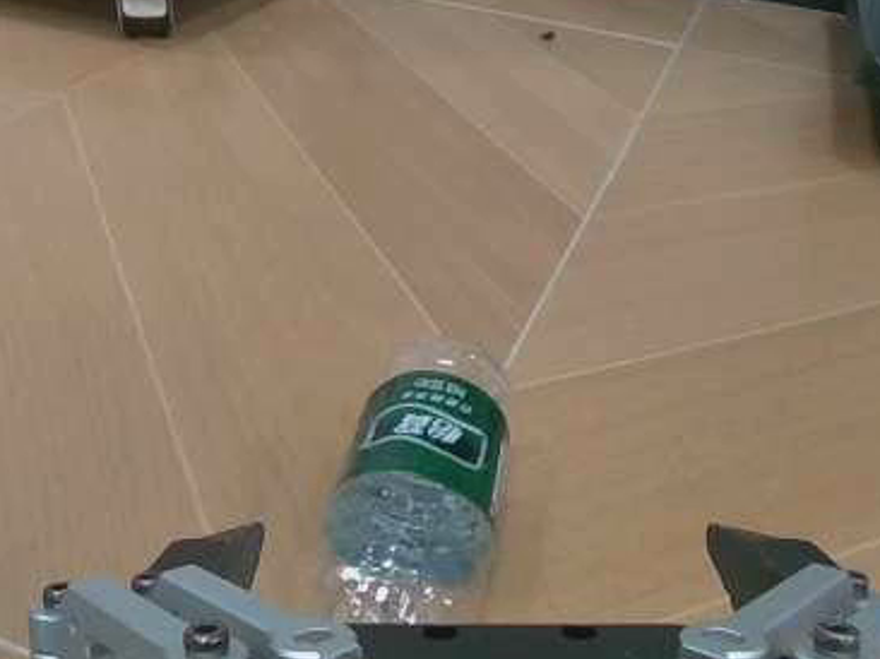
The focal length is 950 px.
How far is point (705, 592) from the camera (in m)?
0.360
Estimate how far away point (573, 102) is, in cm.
77.7
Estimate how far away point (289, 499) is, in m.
0.385
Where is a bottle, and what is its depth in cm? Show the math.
Pixel: (412, 518)
Endpoints: (343, 475), (503, 489)
Size in pixels = sqrt((503 - 343)**2 + (489 - 475)**2) = 161 px
Physical size ~ 5.8 cm
Distance = focal length * physical size / size in pixels = 950 * 5.8 / 161 = 34.2 cm
